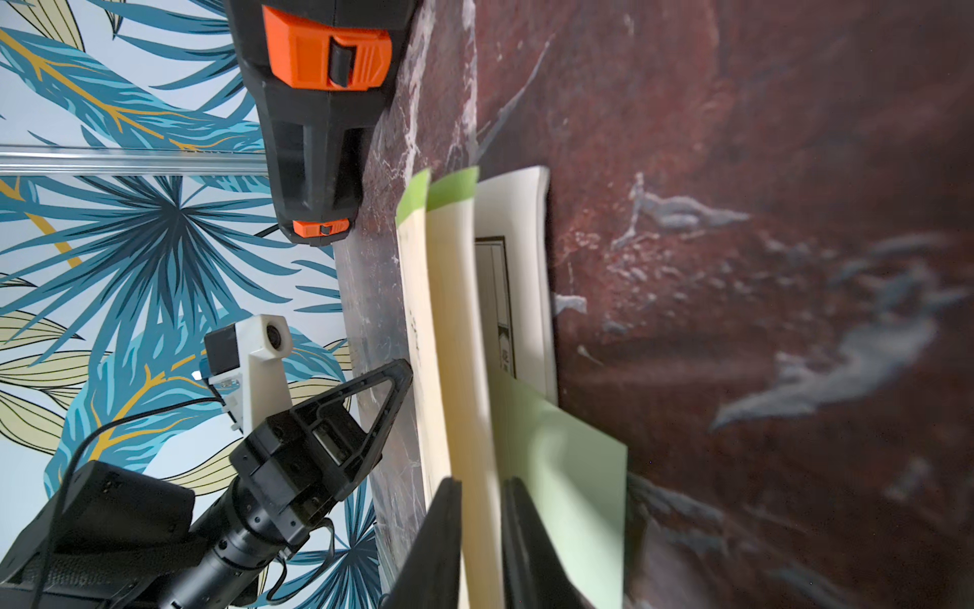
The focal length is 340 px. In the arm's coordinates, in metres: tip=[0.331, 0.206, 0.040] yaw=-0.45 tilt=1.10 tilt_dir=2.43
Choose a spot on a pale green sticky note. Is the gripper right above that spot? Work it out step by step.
Pale green sticky note: pixel (566, 460)
Going straight down, the gripper lands at: (551, 466)
Gap right in the image ~ 0.005 m
Gap up in the image ~ 0.004 m
Image right, in the arm's axes = (cos(yaw), sin(yaw)) = (cos(-0.45), sin(-0.45)) = (0.900, -0.435)
Image up, in the arm's axes = (-sin(yaw), cos(yaw)) = (0.435, 0.900)
Move = gap right * image right + gap up * image up = 0.005 * (0.900, -0.435) + 0.004 * (0.435, 0.900) = (0.006, 0.001) m
New position = tip + move = (0.331, 0.206) + (0.006, 0.001) = (0.337, 0.207) m
Distance to move = sqrt(0.006**2 + 0.001**2) = 0.006 m
Lined up (within 0.02 m)? 0.006 < 0.02, so yes
